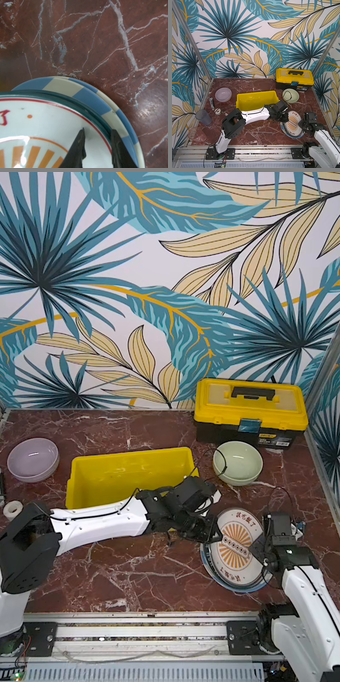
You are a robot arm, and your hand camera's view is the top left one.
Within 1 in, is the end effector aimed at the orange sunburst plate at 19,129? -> no
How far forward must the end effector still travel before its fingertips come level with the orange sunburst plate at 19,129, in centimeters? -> Roughly 0.5 cm ahead of the tips.
